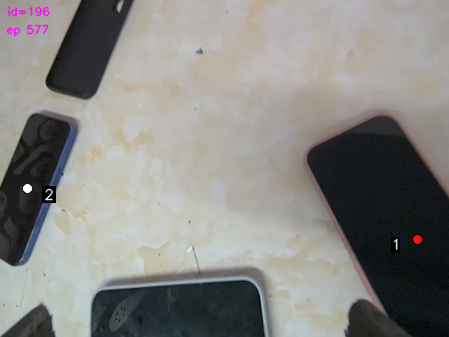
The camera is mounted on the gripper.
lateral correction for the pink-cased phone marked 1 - right
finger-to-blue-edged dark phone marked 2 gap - 29.5 cm
